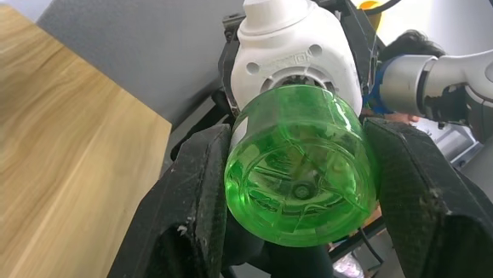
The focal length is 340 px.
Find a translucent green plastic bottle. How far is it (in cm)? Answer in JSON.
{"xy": [300, 176], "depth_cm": 9.5}
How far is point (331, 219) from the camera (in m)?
0.104
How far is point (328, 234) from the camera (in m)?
0.105
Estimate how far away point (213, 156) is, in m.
0.082
